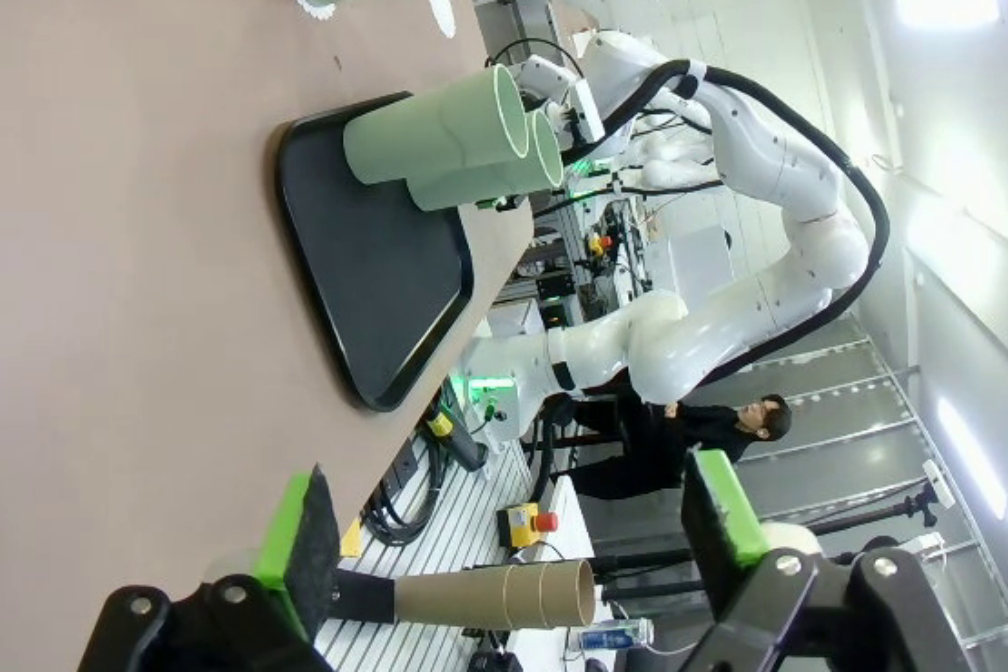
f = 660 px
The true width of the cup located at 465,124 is 71 millimetres.
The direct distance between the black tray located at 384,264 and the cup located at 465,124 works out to 167 millimetres.
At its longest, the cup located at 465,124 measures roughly 170 millimetres.
